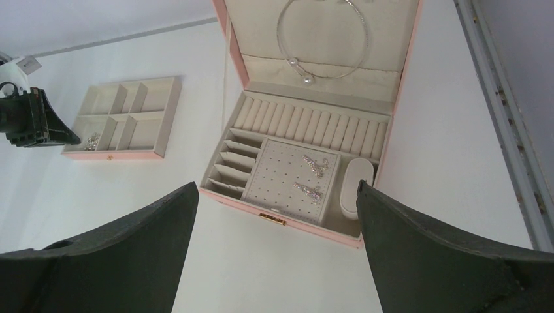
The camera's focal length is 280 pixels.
Relative to the padded cream roll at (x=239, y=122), is a leftward gripper move in the camera view a move toward or away from it?
Answer: Toward
Could a small rightward step, from the camera's view, help line the gripper up with the padded cream roll?
Answer: No
